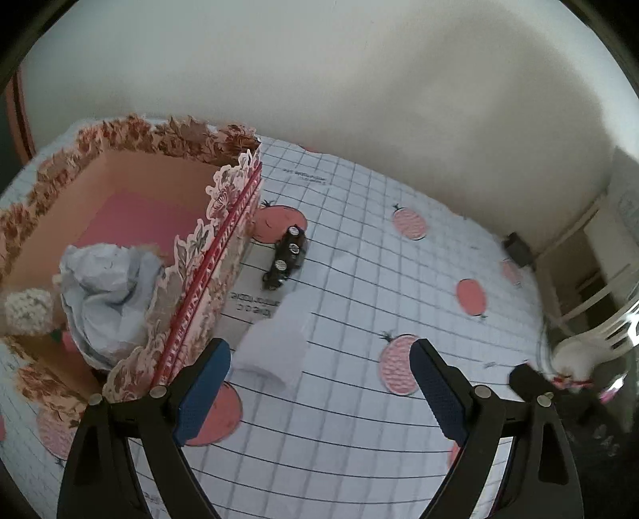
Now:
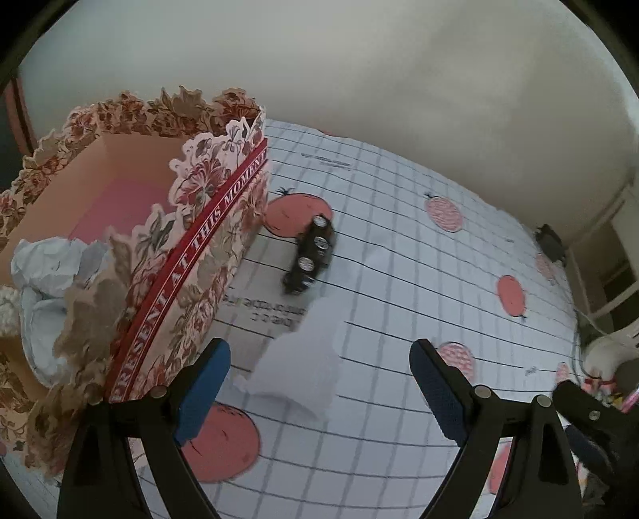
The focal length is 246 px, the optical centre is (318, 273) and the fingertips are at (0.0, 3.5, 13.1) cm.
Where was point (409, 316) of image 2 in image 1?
[370, 311]
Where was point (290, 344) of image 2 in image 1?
[267, 329]
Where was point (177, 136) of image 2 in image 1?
[182, 156]
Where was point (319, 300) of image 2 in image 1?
[291, 294]
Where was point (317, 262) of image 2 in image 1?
[290, 264]
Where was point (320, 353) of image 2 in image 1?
[291, 338]
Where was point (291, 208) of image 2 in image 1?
[272, 219]
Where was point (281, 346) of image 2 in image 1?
[259, 331]
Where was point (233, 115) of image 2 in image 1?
[234, 143]
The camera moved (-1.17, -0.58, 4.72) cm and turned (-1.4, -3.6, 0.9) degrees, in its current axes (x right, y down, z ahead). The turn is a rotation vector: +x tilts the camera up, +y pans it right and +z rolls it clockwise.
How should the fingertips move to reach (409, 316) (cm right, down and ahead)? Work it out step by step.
Same point in image 1: (370, 311)
Lens distortion: too large to triangulate
Depth by eye ≈ 21.6 cm
Right of the camera ≈ 8.5 cm
Down from the camera ≈ 4.0 cm
Offset = (right, down, depth) - fingertips = (8.5, 4.0, 21.6) - (0.0, 3.5, 13.1) = (8.5, 0.5, 8.5) cm
Between the fingers? no
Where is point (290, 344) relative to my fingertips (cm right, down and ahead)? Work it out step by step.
Same point in image 1: (267, 329)
Lens distortion: small
With the camera's turn undone = (267, 329) rotated by (1.4, 3.6, -0.9) degrees = (284, 323)
Disparity in y = 323 - 344 = -21 px
Pixels from centre = 323 - 273 = 50 px
Depth = (focal length × move down - pixels from centre × move ahead) / disparity = (246 × (-0.58) - 50 × 4.72) / (-21) = (-142.68 - 236) / (-21) = -378.68 / (-21) = 18.0 cm
Right of the camera ≈ -2.2 cm
Down from the camera ≈ 5.4 cm
Offset = (right, down, depth) - fingertips = (-2.2, 5.4, 18.0) - (0.0, 3.5, 13.1) = (-2.2, 1.9, 4.9) cm
Between the fingers? no
